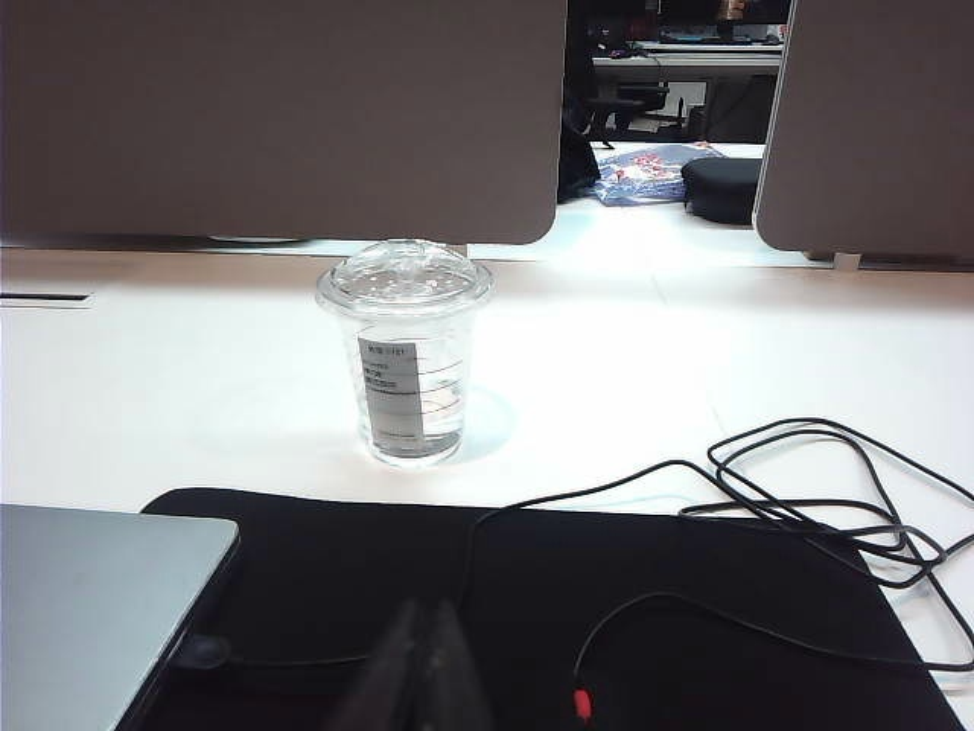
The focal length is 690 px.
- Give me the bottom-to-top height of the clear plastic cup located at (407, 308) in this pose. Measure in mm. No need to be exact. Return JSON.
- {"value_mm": 115}
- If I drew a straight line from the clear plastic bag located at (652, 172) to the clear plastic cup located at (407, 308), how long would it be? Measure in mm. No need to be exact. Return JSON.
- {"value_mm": 742}
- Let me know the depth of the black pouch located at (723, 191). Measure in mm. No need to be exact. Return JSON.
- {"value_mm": 866}
